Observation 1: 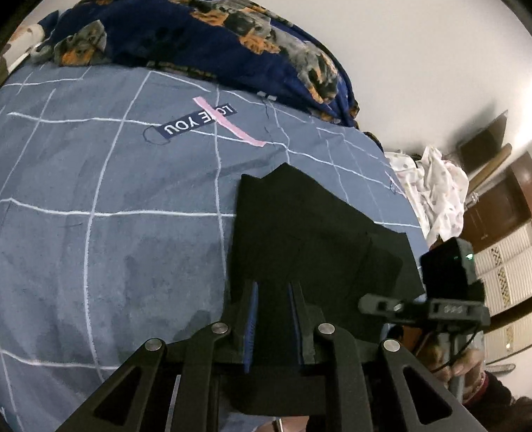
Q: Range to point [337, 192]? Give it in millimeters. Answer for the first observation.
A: ~375 mm
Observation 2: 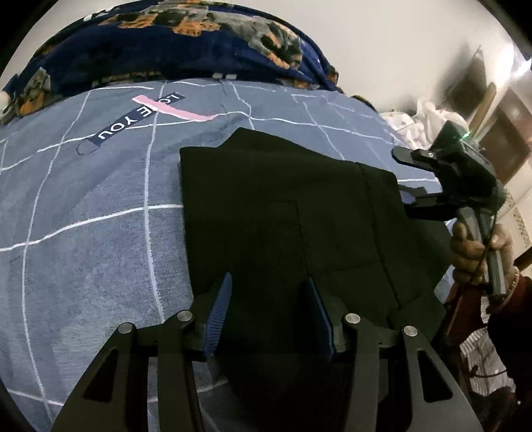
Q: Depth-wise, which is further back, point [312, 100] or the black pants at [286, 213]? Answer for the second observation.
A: Point [312, 100]
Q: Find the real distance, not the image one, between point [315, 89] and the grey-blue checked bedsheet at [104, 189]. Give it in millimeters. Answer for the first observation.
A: ~455 mm
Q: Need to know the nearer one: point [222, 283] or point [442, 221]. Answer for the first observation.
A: Point [222, 283]
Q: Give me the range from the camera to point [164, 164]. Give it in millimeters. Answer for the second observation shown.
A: ~162 mm
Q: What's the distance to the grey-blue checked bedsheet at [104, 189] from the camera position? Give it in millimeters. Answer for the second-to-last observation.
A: ~159 mm
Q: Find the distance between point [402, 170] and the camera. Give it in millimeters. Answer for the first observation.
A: ~940 mm
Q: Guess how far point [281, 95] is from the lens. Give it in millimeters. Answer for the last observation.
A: ~336 mm
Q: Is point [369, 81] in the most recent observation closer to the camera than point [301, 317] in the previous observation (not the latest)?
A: No
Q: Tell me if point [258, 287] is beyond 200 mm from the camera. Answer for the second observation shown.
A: No
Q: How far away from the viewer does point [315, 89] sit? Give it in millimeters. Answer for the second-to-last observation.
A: ~424 mm
